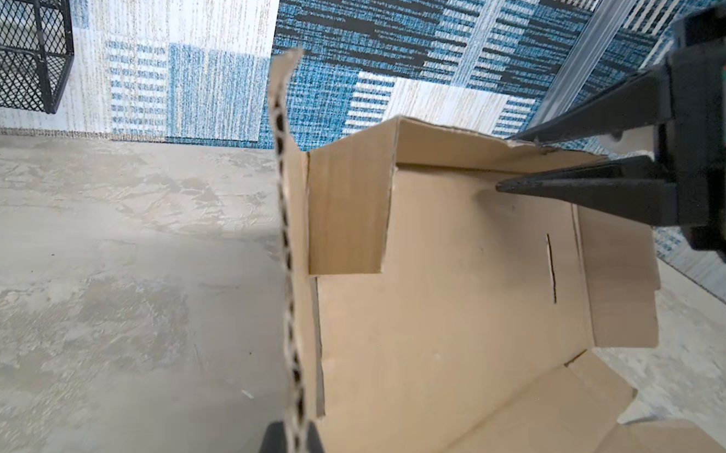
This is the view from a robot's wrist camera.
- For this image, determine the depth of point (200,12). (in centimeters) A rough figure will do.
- It's roughly 41 cm from the lens.
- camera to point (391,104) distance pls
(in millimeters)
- Close to 621 mm.
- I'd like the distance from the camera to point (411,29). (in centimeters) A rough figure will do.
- Somewhere near 57 cm.
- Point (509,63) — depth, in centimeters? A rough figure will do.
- Approximately 70 cm.
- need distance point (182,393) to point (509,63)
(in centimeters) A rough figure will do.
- roughly 70 cm
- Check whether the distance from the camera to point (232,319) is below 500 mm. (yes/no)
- yes
